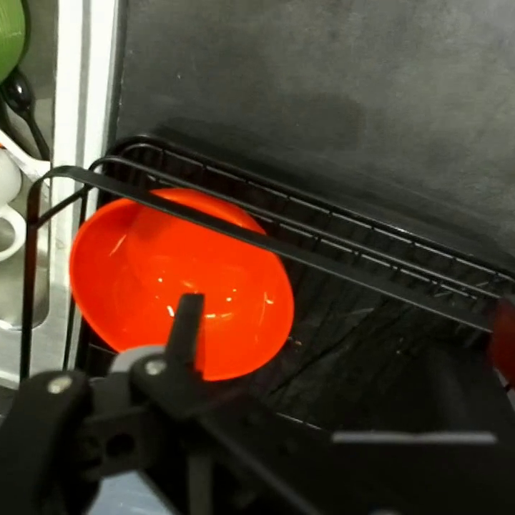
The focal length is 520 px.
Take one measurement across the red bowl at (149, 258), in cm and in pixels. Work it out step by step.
Physical size ≈ 13.8 cm
Edges: (71, 256), (287, 335)
Size in the image = √((287 - 71)² + (335 - 256)²) = 230 px
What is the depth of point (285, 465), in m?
0.08
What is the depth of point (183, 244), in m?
0.35
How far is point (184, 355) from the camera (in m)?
0.12
